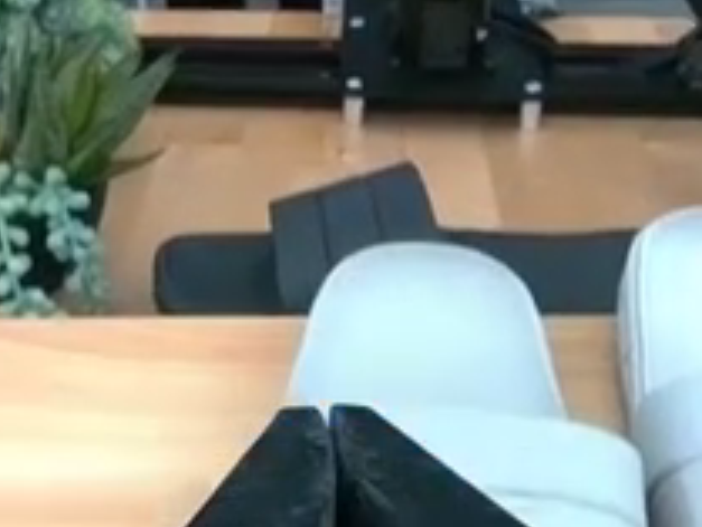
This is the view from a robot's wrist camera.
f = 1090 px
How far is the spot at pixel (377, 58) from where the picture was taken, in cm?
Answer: roughly 70 cm
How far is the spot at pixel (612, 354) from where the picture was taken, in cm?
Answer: roughly 41 cm
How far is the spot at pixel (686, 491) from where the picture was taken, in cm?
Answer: roughly 28 cm
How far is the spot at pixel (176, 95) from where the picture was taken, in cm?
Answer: roughly 70 cm
